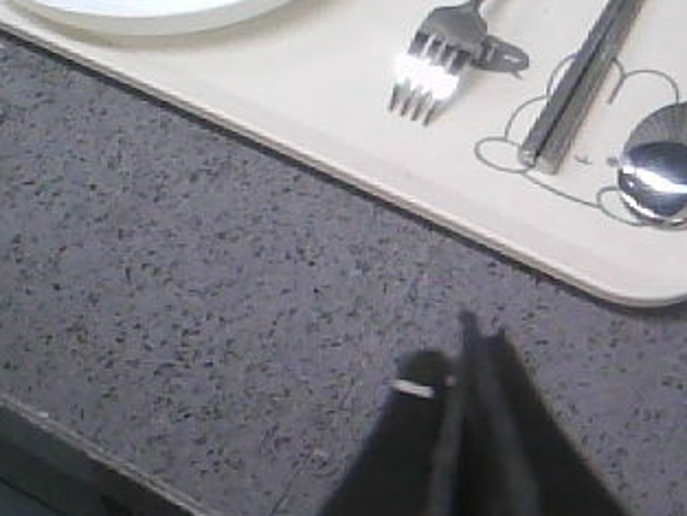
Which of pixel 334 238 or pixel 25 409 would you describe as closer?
pixel 25 409

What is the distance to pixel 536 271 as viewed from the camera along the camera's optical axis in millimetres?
357

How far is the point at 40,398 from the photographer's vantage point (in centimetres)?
34.2

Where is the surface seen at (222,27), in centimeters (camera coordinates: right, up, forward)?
(-4.7, 9.0, 42.1)

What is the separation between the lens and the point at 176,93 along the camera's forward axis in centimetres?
39.5

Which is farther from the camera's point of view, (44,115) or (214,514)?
(44,115)

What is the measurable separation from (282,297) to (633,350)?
0.372ft

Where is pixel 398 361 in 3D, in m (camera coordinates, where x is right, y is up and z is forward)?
(0.017, -0.032, 0.342)

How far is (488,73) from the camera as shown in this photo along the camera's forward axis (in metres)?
0.404

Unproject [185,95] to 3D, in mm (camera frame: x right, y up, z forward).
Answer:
(-57, 59, 394)

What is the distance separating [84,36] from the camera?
41.9cm

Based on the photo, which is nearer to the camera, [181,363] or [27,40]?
[181,363]

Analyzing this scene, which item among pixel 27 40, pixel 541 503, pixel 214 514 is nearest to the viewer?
pixel 541 503

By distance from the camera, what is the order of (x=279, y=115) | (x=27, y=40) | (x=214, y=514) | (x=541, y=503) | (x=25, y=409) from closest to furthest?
(x=541, y=503) → (x=214, y=514) → (x=25, y=409) → (x=279, y=115) → (x=27, y=40)

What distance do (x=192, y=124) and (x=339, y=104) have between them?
0.177 ft

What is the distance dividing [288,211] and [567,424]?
0.388 ft

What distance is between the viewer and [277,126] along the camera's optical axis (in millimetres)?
394

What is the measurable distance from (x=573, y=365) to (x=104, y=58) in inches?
8.21

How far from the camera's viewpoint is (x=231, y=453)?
32.8 cm

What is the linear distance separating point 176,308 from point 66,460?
5.4cm

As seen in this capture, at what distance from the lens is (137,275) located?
365 millimetres

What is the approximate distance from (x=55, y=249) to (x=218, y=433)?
89 mm

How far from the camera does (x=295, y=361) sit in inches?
13.54
